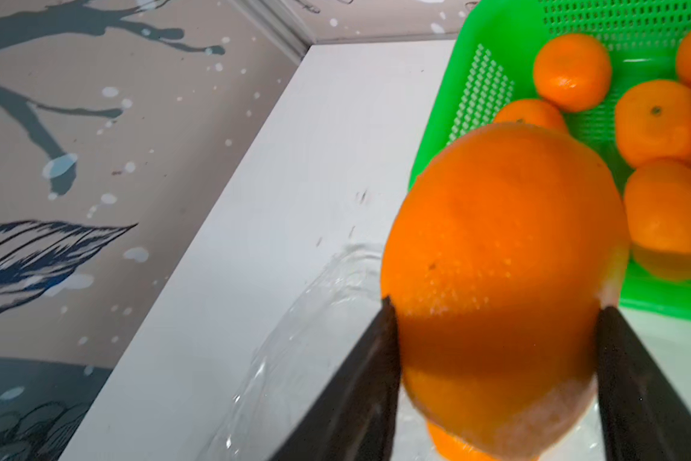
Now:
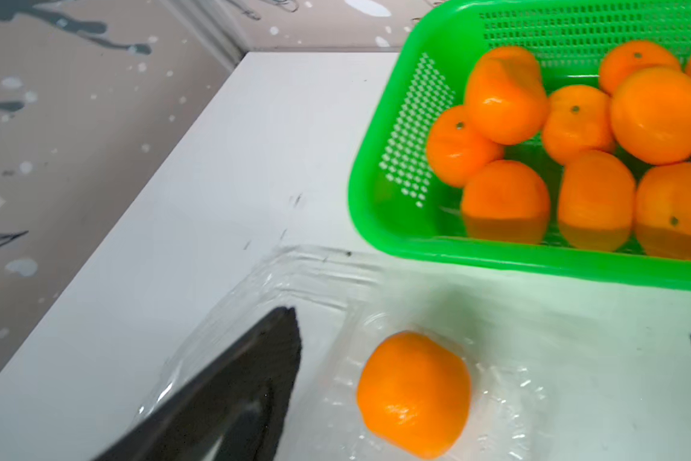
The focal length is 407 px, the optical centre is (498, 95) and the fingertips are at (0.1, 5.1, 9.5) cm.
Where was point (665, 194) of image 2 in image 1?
out of view
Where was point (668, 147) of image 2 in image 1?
out of view
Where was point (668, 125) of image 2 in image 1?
out of view
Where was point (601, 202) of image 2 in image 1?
[688, 220]
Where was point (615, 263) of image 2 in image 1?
out of view
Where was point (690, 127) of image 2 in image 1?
out of view
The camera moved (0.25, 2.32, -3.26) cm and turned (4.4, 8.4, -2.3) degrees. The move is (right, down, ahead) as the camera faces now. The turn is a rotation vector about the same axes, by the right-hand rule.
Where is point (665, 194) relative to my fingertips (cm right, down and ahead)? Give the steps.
In image 1: out of view, so can't triangulate
Depth by eye ≈ 29.1 cm
Right of the camera ≈ 12.0 cm
Down from the camera ≈ 6.7 cm
Offset = (right, down, depth) - fingertips = (12.0, 6.7, 29.1) - (0.1, 5.1, 9.5) = (11.9, 1.6, 19.6) cm
Between the fingers? no
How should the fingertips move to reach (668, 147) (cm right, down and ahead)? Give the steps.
In image 1: out of view, so can't triangulate
Depth by eye ≈ 30.6 cm
Right of the camera ≈ 12.9 cm
Down from the camera ≈ 3.7 cm
Offset = (right, down, depth) - fingertips = (12.9, 3.7, 30.6) - (0.1, 5.1, 9.5) = (12.8, -1.4, 21.1) cm
Between the fingers? no
